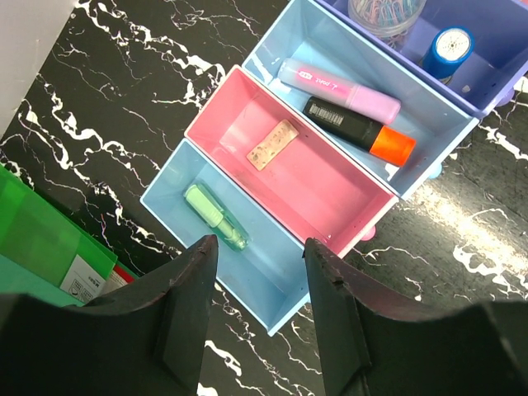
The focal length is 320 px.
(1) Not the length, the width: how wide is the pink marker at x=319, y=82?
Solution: 0.9 in.
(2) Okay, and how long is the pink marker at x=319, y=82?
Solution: 4.6 in.
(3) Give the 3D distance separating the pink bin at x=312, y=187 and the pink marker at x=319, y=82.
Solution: 3.9 in.
